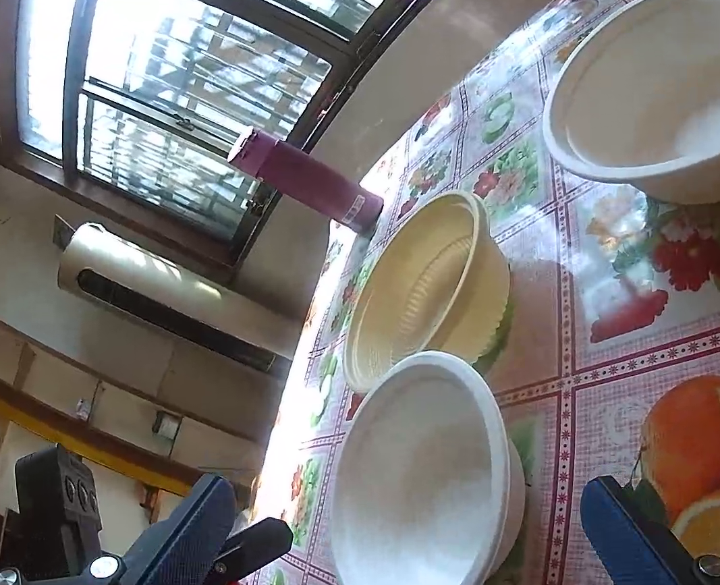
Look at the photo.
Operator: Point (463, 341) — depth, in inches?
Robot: Roughly 8.5 inches from the viewpoint.
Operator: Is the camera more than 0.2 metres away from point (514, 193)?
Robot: yes
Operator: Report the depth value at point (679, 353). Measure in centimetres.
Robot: Its depth is about 12.5 centimetres.
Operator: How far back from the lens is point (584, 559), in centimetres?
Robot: Point (584, 559) sits about 11.6 centimetres away.
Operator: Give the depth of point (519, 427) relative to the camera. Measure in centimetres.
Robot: The camera is 18.4 centimetres from point (519, 427).
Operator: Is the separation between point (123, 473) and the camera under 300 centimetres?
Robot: yes
